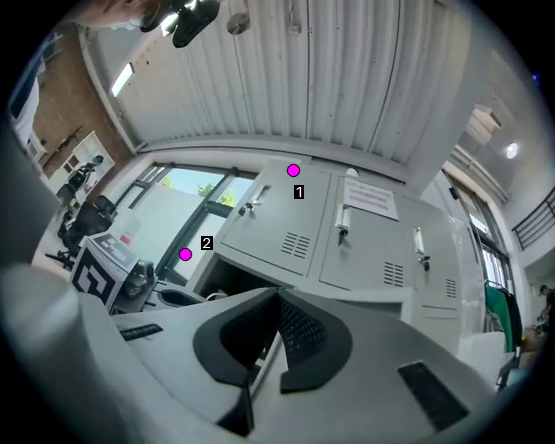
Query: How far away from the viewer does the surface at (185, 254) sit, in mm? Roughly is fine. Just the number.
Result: 1141
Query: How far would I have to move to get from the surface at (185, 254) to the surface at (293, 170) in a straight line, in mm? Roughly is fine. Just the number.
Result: 1286
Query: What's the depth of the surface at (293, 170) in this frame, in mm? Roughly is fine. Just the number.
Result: 527
